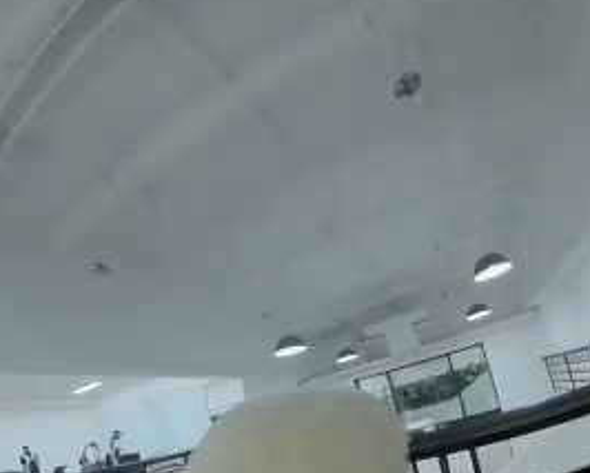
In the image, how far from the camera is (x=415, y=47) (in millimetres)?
2533

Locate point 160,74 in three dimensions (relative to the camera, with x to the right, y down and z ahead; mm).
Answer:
(-909, -1170, 2274)

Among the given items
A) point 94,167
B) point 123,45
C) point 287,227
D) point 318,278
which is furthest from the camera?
point 318,278

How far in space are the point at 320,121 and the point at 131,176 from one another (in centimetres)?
172.0

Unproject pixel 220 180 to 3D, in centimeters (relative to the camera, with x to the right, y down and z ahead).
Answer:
(-71.0, -55.0, 328.9)

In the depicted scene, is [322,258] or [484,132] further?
[322,258]

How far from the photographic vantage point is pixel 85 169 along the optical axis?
8.776 ft

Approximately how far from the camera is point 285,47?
2.385m

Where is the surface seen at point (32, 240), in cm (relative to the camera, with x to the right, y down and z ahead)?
(-275.2, -10.4, 304.5)

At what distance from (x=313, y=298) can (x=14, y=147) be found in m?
4.605

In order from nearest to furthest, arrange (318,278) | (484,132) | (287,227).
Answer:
(484,132) → (287,227) → (318,278)

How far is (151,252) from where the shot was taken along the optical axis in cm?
384.1

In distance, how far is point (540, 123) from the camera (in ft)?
10.382

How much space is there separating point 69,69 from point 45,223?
1.701m

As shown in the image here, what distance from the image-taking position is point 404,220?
14.387 ft

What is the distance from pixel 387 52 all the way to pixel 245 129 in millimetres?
1275

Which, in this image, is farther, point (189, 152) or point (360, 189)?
point (360, 189)

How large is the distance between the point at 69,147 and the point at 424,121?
3.078 metres

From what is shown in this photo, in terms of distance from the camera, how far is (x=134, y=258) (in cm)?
385.3

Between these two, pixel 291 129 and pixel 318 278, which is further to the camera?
pixel 318 278

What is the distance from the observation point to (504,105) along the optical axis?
305.7 centimetres

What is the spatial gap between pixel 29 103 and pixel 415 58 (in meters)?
2.792

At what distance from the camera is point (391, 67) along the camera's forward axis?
8.772 ft
